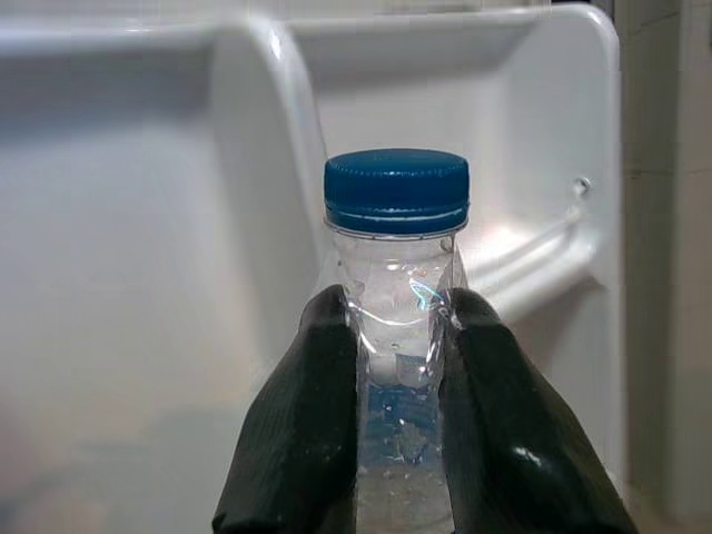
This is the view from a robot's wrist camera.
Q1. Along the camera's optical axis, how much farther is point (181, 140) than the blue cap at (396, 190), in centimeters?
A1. 7.8

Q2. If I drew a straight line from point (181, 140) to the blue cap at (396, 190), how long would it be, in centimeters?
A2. 10.8

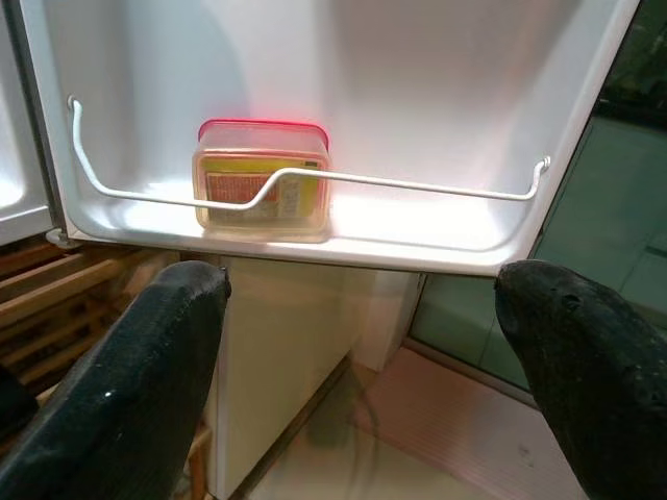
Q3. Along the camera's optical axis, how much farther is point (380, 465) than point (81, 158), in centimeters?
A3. 65.8

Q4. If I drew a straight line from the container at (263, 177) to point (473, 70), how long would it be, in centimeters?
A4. 16.7

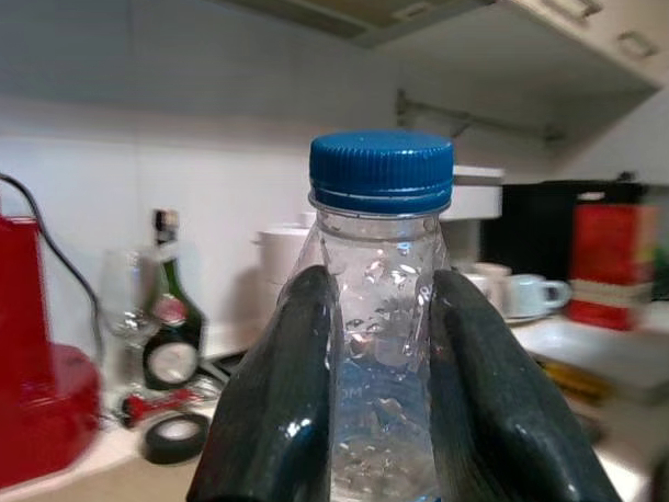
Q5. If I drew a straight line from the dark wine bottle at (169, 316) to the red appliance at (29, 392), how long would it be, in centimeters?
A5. 17.4

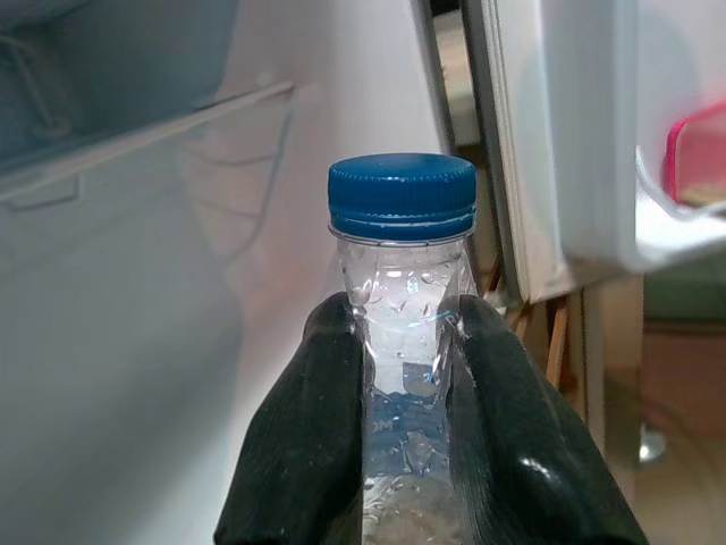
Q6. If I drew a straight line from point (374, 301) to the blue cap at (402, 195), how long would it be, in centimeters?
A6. 2.0

